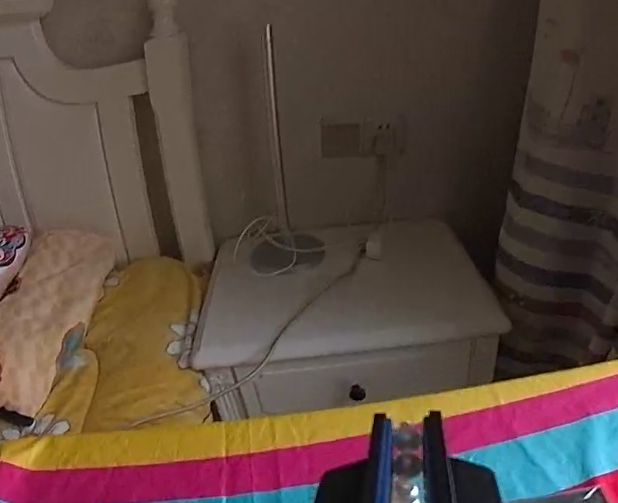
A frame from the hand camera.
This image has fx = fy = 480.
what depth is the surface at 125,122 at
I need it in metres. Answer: About 0.908 metres.
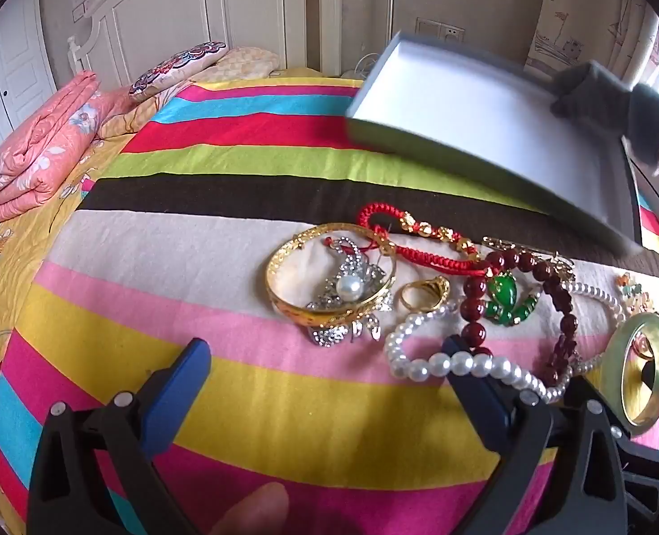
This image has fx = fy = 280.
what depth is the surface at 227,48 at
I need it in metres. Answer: About 0.691 metres.
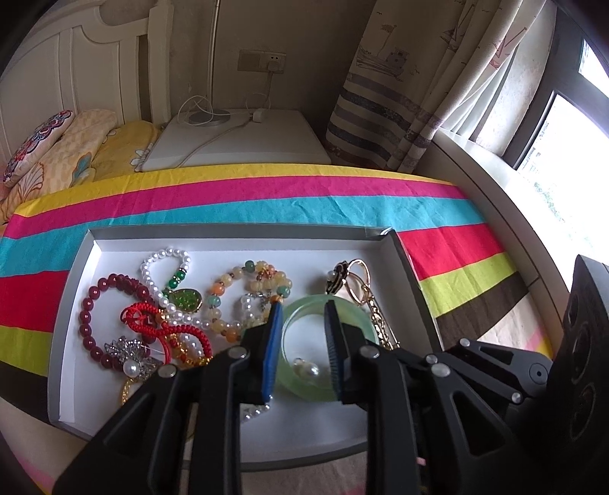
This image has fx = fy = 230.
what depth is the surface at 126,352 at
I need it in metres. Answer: About 0.104 metres.
